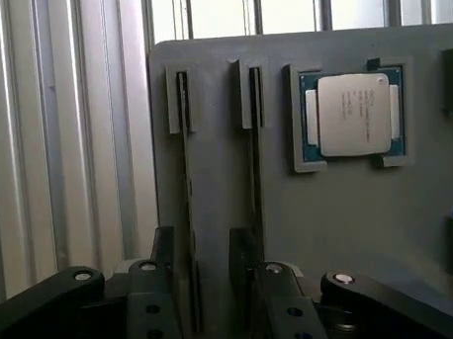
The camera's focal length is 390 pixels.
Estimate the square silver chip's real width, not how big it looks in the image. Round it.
That'd be about 4 centimeters.
